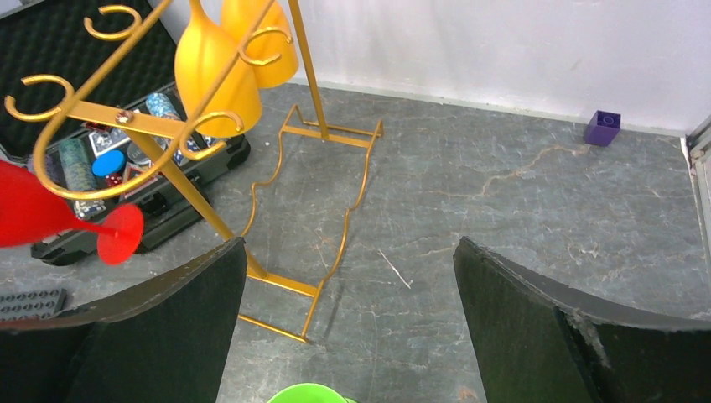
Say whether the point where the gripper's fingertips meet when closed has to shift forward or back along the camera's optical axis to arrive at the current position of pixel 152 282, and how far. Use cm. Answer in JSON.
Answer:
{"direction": "back", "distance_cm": 5.3}

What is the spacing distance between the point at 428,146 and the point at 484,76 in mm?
151

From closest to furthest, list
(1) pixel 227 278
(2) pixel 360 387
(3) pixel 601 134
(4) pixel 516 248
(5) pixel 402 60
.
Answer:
(1) pixel 227 278 < (2) pixel 360 387 < (4) pixel 516 248 < (3) pixel 601 134 < (5) pixel 402 60

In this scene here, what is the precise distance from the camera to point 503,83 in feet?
1.948

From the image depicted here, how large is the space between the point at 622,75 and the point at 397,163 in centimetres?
34.9

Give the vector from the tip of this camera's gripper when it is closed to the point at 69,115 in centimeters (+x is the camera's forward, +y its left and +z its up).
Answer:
(5.8, 16.3, 6.7)

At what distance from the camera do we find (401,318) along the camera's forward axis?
455 mm

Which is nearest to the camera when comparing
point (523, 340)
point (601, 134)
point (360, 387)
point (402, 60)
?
point (523, 340)

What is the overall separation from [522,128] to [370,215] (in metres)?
0.290

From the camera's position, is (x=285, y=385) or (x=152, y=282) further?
(x=285, y=385)

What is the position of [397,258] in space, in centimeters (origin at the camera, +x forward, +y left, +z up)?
(49.5, -6.0, -7.6)

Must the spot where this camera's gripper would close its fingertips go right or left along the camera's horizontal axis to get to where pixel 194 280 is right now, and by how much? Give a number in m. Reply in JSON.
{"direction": "left", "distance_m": 0.042}

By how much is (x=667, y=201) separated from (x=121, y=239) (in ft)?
2.331

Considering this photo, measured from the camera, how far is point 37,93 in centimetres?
60.2

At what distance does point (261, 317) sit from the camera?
47.5cm

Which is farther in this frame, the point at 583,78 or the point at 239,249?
the point at 583,78

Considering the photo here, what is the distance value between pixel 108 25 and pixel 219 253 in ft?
2.343

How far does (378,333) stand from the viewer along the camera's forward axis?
448mm

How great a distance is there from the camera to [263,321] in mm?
470

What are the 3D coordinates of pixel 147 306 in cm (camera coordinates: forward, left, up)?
(8.0, 4.6, -2.3)

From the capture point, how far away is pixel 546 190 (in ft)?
1.715

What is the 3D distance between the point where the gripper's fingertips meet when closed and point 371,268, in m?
0.352

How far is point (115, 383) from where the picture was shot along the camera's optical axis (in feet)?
0.220

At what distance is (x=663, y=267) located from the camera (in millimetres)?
452

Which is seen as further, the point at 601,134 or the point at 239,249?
the point at 601,134

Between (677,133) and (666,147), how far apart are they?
0.166ft

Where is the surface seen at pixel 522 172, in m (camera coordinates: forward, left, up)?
(0.542, -0.254, 0.045)
